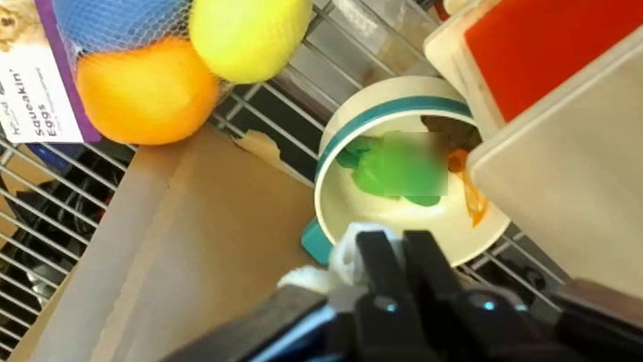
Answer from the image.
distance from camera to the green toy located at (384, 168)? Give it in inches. 16.8 inches
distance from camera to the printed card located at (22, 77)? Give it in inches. 16.4 inches
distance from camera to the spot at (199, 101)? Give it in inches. 15.2 inches
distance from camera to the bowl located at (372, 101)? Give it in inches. 15.6 inches
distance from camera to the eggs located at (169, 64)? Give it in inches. 14.6 inches
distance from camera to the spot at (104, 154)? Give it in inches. 18.2 inches
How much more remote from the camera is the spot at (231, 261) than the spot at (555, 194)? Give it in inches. 7.7 inches
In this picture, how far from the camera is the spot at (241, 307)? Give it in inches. 15.5 inches
